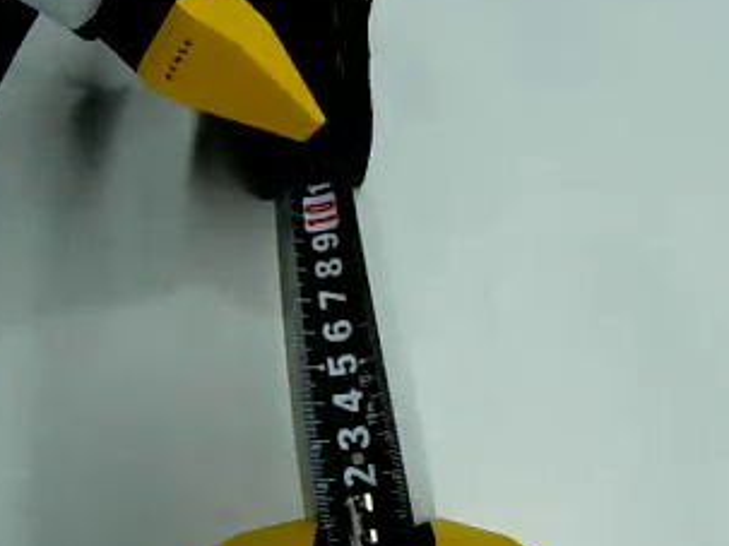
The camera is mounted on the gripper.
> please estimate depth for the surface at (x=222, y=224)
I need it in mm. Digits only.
165
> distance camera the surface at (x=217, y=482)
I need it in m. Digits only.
0.129
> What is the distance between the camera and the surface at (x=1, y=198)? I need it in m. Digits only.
0.179
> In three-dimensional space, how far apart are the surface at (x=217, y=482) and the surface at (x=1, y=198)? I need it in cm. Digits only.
15.6
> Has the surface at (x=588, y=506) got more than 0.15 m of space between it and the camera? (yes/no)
no
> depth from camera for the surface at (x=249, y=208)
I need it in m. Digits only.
0.167
